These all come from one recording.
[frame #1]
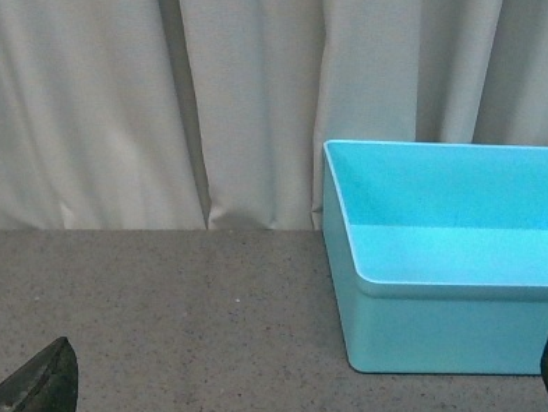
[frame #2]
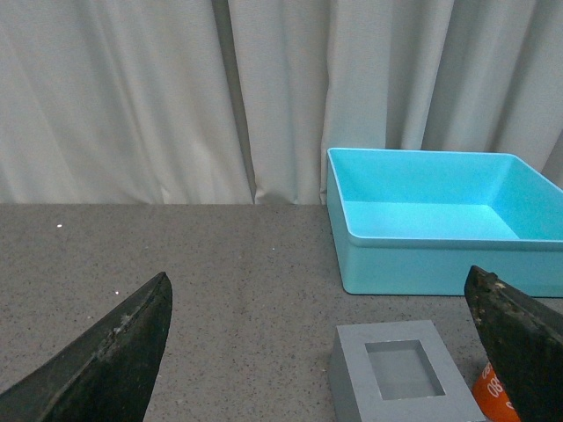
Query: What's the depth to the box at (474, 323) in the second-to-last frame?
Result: 16.0 in
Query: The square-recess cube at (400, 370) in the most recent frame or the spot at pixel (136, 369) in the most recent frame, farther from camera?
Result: the square-recess cube at (400, 370) in the most recent frame
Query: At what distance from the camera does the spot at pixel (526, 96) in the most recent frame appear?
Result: 22.1 in
